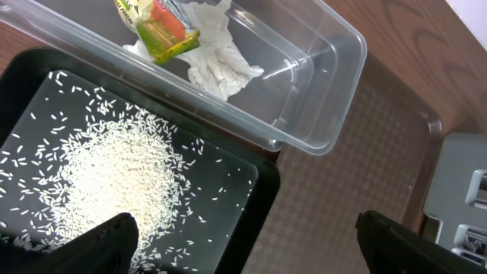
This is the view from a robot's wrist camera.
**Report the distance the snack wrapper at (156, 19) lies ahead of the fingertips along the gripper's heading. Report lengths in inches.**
7.0 inches

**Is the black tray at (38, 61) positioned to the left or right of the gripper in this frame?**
left

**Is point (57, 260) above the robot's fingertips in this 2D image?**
no

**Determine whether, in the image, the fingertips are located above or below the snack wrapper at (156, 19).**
below

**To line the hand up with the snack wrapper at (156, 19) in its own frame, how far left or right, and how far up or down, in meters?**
left 0.081 meters / up 0.070 meters

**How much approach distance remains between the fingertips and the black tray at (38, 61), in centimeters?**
16.3 centimeters

